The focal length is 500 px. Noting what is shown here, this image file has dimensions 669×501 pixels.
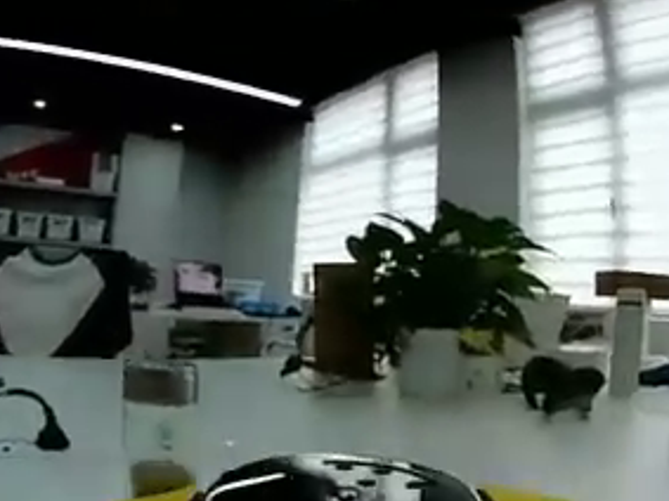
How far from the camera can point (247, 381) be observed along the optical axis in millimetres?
922

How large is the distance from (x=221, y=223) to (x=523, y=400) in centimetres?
492.2

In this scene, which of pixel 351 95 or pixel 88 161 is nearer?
pixel 351 95

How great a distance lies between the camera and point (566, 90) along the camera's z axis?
2402 mm

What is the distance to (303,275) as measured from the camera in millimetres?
4323

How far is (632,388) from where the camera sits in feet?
2.762

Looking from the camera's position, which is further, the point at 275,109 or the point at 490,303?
the point at 275,109

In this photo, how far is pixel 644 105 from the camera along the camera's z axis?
2.021 metres

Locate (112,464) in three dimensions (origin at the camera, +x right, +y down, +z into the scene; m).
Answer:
(-0.213, 0.201, 0.408)

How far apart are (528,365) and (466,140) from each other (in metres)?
2.328

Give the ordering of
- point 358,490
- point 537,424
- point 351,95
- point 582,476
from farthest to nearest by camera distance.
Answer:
point 351,95 > point 537,424 > point 582,476 > point 358,490

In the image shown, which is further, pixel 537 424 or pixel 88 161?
pixel 88 161

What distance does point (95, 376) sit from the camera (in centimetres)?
80.3

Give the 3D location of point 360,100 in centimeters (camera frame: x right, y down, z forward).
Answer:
(20.9, -123.1, 394.9)

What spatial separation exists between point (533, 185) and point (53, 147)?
4.556m

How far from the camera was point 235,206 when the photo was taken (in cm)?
548.7

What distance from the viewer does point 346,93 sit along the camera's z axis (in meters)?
4.108

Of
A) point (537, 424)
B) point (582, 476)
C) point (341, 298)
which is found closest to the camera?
point (582, 476)

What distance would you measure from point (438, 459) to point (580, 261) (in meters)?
2.099

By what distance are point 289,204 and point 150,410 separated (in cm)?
436.5

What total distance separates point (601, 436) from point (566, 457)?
126 millimetres

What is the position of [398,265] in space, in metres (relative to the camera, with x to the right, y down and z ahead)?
(0.116, 0.028, 0.902)

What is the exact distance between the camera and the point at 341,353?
1055mm
